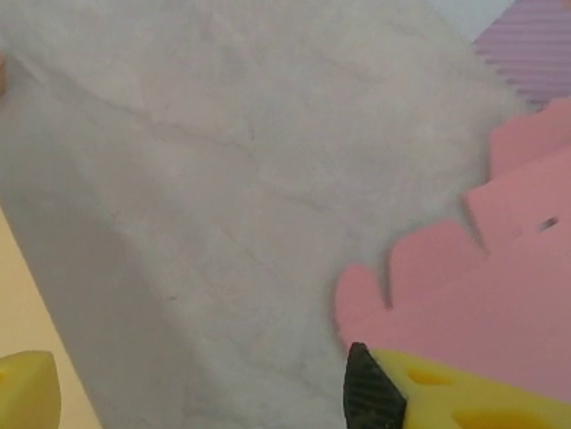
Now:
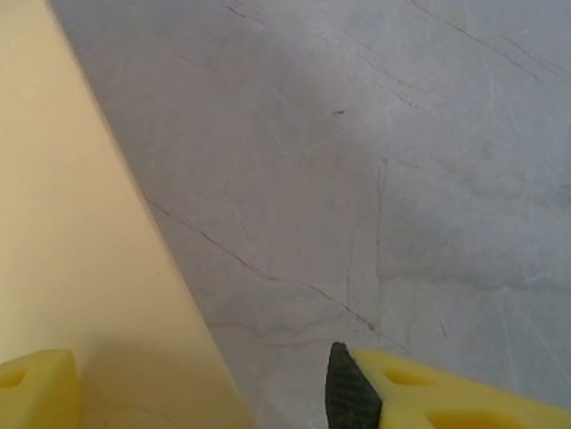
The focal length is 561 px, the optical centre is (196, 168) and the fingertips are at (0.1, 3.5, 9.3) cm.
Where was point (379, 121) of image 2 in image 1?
[196, 308]
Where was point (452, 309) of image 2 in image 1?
out of view
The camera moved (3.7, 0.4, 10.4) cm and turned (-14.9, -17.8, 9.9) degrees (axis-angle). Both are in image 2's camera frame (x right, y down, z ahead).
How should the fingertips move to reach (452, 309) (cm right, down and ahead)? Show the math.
Match in image 1: out of view, so can't triangulate
Depth ≈ 18.5 cm
Right of the camera = (x − centre x) × depth / focal length = (452 − 196) × 18.5 / 561 = 8.4 cm
Down from the camera = (y − centre y) × depth / focal length = (309 − 168) × 18.5 / 561 = 4.6 cm
Offset = (right, down, depth) − fingertips = (8.4, 4.6, 18.5) − (0.1, 3.5, 9.3) = (8.3, 1.1, 9.2) cm
Would the fingertips close on that exact spot? no
